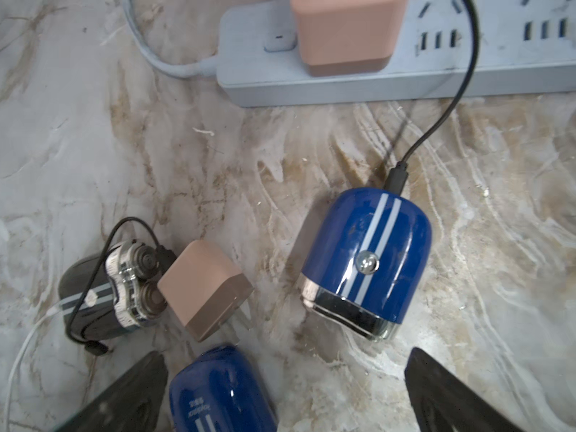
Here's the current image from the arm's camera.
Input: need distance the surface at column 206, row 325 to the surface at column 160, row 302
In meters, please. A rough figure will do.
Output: 0.04 meters
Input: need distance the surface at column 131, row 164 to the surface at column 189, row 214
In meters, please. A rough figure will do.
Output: 0.06 meters
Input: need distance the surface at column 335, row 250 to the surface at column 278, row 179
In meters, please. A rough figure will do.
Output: 0.06 meters
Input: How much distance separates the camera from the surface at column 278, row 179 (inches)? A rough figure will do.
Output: 6 inches
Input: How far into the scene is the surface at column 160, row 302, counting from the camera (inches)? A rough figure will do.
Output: 6 inches
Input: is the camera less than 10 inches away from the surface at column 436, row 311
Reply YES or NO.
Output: YES
